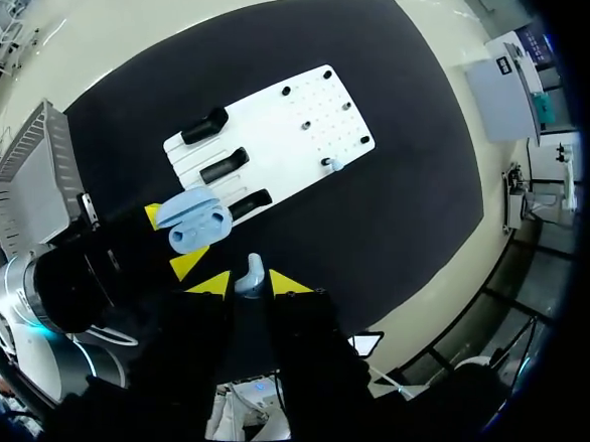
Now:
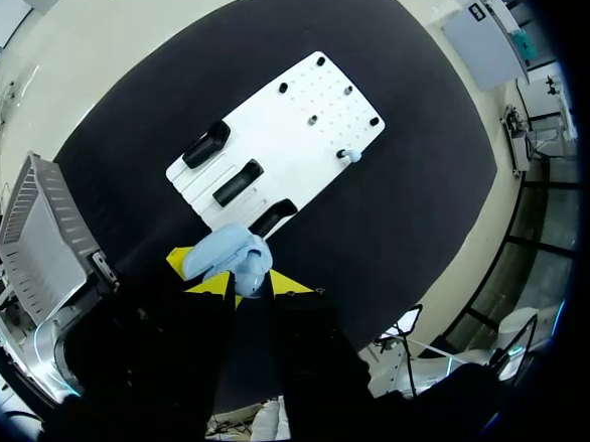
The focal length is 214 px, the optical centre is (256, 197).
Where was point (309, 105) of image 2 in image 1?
[306, 111]
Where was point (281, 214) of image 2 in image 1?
[257, 203]
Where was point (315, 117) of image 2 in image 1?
[309, 123]
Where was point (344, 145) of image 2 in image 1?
[331, 155]
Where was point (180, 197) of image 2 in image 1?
[171, 169]
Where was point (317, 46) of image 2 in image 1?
[328, 60]
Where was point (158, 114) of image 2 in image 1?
[169, 90]
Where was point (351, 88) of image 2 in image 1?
[350, 104]
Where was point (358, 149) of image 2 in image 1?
[344, 161]
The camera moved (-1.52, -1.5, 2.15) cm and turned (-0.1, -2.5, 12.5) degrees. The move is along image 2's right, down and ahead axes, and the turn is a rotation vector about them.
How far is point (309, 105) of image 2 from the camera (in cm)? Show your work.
Match in image 1: (306, 111)
Lens distortion: too large to triangulate
Depth ≈ 26.9 cm
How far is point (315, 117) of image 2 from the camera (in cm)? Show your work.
Match in image 1: (309, 123)
Lens distortion: too large to triangulate
Depth ≈ 26.2 cm
